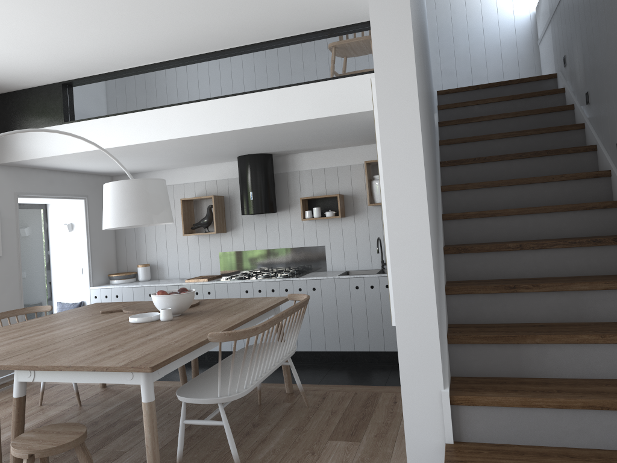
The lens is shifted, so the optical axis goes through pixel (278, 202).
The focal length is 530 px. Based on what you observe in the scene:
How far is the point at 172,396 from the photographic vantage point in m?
4.36

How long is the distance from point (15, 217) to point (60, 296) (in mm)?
1527

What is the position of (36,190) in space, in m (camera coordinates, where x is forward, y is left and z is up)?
(5.82, 2.64, 0.13)

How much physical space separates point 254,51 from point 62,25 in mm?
1522

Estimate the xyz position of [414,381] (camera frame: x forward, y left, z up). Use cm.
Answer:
(225, -58, -76)

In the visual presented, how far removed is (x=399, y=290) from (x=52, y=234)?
18.3 feet

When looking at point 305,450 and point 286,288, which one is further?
point 286,288

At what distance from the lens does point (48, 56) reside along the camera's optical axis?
4340 millimetres

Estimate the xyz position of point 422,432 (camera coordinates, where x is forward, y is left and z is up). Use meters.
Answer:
(2.24, -0.61, -0.97)

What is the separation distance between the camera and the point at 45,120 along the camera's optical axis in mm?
5107

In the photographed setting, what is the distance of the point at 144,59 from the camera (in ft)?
15.1

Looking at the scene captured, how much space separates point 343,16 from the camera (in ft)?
13.1

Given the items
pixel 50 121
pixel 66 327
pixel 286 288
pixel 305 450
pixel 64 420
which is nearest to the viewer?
pixel 305 450

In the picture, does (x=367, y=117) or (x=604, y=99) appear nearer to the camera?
(x=604, y=99)

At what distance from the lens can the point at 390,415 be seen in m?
3.57

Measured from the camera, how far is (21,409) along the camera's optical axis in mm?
2678

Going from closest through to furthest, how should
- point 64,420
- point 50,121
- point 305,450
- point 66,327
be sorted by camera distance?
point 305,450, point 66,327, point 64,420, point 50,121

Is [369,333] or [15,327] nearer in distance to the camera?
[15,327]

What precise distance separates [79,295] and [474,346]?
5.33 metres

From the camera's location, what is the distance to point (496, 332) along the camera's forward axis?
2472 mm

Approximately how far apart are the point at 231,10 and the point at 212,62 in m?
0.95

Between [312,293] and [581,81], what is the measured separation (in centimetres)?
313

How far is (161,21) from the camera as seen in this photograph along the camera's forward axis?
12.5 feet
